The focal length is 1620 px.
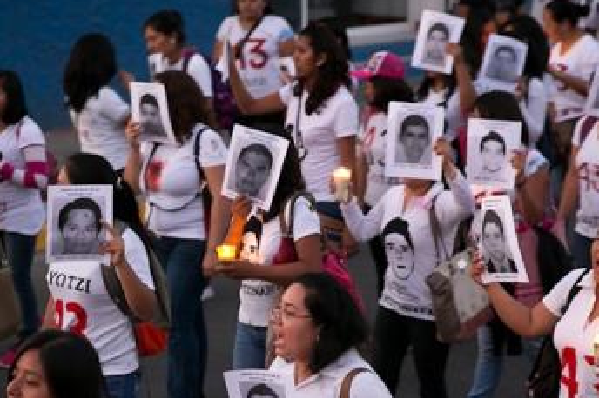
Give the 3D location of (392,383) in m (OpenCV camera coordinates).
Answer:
(0.43, 0.86, 7.51)

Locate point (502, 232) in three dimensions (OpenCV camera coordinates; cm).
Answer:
(75, 12, 602)

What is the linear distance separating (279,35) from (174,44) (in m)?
1.52

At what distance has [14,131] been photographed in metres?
8.93

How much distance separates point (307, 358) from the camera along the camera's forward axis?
5.09 metres

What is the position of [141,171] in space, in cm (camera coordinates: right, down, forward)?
(-82, -15, 847)

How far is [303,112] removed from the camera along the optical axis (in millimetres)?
9139

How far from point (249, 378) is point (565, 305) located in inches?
56.4

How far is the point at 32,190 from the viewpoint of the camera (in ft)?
30.0

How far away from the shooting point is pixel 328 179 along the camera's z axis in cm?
907

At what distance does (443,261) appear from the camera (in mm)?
7201

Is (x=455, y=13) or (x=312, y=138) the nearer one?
(x=312, y=138)

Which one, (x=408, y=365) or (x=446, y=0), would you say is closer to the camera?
(x=408, y=365)

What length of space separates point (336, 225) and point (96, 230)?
4.42 ft

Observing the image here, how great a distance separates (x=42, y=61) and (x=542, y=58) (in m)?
6.41

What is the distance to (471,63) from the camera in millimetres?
10526

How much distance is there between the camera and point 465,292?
7021mm

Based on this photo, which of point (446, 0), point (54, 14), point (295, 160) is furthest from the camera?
point (446, 0)

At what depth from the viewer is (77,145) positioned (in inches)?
594

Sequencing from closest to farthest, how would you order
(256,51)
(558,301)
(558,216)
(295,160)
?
(558,301) < (295,160) < (558,216) < (256,51)

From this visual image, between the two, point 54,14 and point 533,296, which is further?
point 54,14

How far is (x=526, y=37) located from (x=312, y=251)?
3.90 metres

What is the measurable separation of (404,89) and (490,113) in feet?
4.55
